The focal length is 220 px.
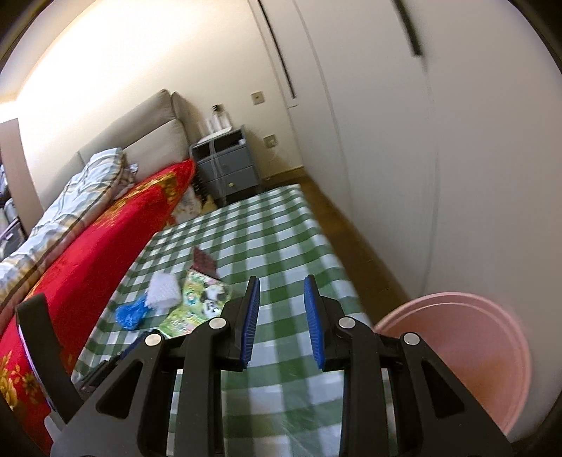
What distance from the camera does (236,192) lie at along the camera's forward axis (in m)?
1.300

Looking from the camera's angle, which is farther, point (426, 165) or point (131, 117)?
point (131, 117)

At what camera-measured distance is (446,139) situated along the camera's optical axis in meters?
0.212

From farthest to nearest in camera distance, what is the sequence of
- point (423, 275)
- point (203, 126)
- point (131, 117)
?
point (203, 126) → point (131, 117) → point (423, 275)

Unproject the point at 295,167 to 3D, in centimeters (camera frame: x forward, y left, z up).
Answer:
(159.4, -11.7, 48.9)

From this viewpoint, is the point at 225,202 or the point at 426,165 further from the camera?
the point at 225,202

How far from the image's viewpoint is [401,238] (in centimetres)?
45.4

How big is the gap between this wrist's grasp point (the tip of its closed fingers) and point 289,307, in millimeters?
146

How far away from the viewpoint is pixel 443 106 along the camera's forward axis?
0.621 feet

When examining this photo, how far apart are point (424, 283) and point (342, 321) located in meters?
0.432

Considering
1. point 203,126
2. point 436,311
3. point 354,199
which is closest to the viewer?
point 436,311

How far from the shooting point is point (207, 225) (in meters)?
0.559

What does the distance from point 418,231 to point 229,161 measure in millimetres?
1067

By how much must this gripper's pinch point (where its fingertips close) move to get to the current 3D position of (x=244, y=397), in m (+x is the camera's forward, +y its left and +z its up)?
(0.041, 0.038, -0.133)

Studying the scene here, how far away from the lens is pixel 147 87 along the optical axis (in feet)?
3.601

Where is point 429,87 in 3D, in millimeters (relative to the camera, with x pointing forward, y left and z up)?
(193, -206, 199)

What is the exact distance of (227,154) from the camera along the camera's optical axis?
115.9 cm

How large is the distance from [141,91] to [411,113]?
1725 mm

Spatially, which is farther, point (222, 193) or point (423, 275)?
point (222, 193)

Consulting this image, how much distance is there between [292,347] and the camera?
0.694 ft

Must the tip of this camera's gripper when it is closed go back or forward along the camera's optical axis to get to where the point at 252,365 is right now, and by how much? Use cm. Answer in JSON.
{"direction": "forward", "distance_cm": 7.4}

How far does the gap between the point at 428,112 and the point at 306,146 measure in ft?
3.407

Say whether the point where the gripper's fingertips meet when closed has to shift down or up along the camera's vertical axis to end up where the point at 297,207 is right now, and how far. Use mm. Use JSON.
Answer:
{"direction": "up", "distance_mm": 89}

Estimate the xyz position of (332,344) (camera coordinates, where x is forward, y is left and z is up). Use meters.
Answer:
(0.069, -0.019, -0.041)

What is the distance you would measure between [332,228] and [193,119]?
120.9 centimetres

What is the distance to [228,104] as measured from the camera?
1.305m

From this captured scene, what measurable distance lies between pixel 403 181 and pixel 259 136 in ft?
4.218
